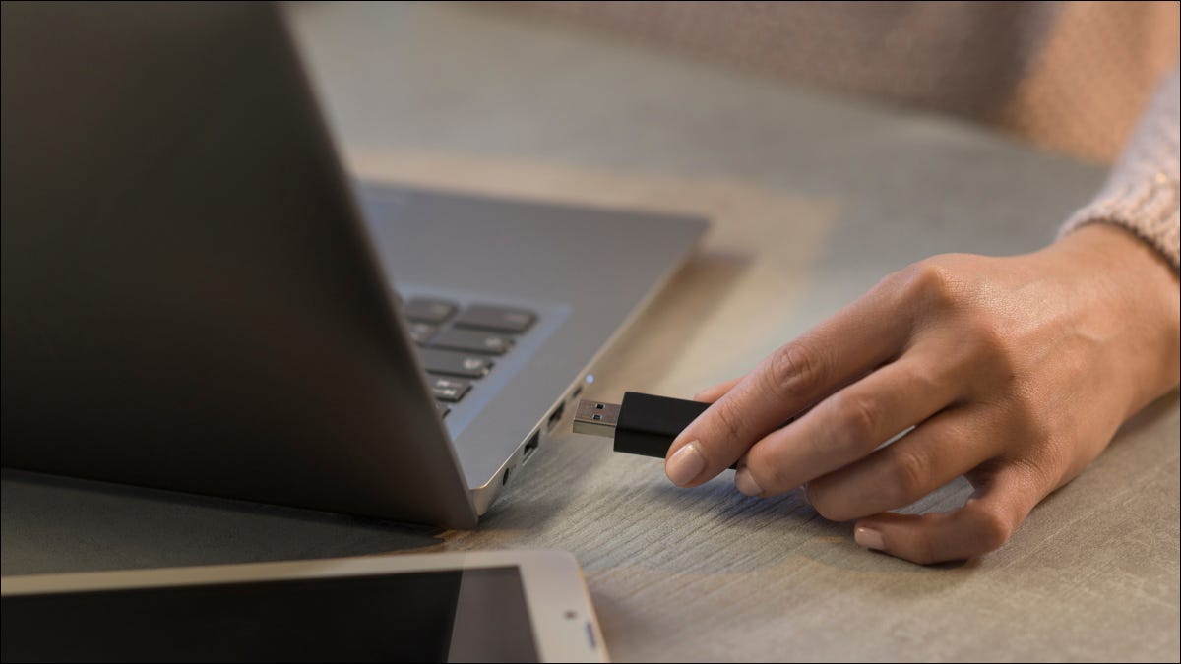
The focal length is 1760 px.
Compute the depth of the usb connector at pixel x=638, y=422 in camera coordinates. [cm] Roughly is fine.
49 cm
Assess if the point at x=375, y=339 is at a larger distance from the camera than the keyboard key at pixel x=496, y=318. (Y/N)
N
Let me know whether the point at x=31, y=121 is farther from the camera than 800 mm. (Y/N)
N
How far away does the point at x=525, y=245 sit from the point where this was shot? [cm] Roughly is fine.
66 cm
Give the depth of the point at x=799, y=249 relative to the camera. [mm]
709 mm
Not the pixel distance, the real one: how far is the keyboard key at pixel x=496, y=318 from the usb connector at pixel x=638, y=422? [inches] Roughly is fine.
4 in
